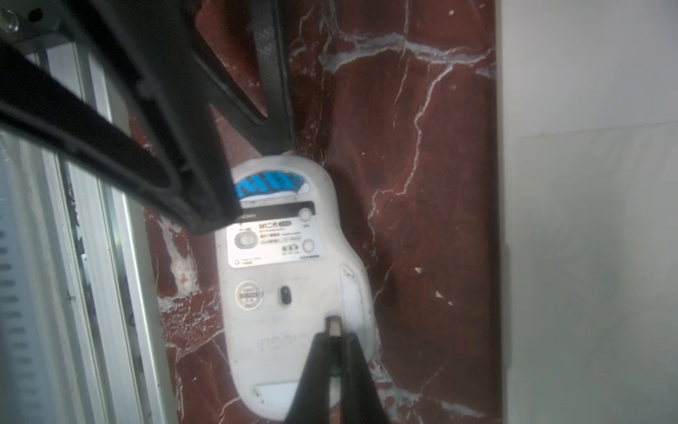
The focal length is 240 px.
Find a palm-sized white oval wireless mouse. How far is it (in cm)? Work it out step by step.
Location: (293, 274)
Edges: (221, 295), (366, 276)
Apparent size = sqrt((366 - 221)**2 + (295 - 276)**2) = 146 px
Actual size ~ 6.1 cm
Depth = focal length * actual size / apparent size = 240 * 6.1 / 146 = 10.0 cm
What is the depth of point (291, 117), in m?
0.101
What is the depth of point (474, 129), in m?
0.109
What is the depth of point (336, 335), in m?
0.093
